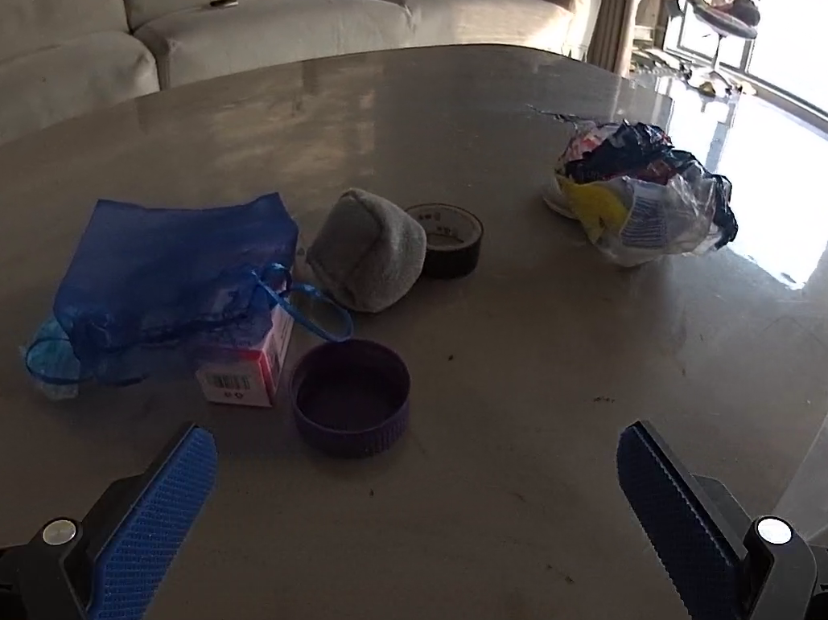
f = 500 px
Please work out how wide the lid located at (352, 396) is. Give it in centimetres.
Roughly 4.6 centimetres
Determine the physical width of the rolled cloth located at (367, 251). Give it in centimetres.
Roughly 5.2 centimetres
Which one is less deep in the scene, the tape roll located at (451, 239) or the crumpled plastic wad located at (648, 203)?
The crumpled plastic wad
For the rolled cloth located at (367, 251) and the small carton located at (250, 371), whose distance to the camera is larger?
The rolled cloth
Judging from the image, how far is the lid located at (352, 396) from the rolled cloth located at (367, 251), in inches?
Roughly 2.6 inches
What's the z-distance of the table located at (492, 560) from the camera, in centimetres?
Roughly 14.7 centimetres
